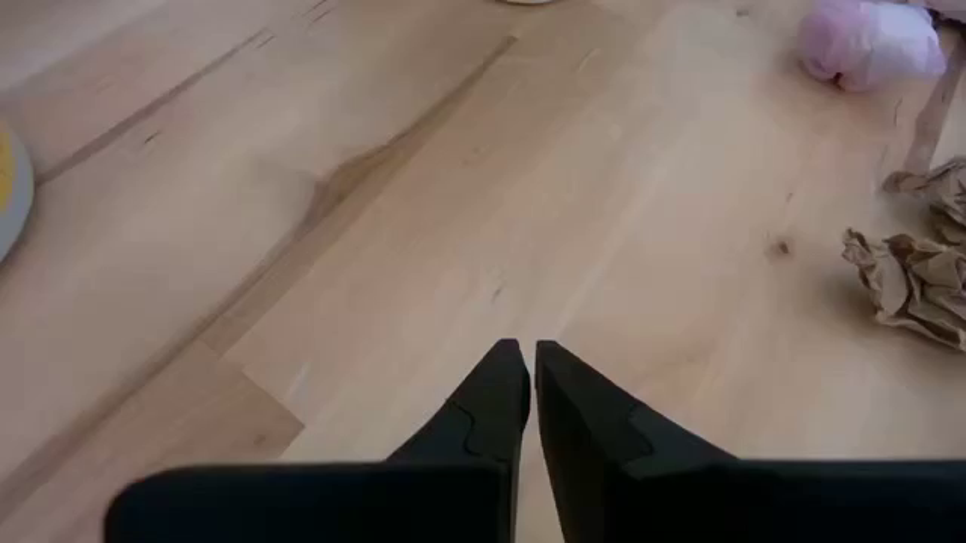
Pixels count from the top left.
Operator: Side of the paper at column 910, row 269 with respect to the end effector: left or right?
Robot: right
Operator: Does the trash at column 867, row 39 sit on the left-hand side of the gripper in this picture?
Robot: no
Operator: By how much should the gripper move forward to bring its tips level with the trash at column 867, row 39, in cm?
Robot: 12.5 cm forward.
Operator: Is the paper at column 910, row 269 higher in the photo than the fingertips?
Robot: Yes.
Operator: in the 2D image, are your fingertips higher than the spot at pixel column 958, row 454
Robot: Yes.
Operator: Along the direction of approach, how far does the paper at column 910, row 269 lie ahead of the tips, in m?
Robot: Roughly 0.053 m ahead of the tips.
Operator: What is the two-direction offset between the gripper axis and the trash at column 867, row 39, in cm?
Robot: You'd move 14.6 cm right and 7.9 cm up.
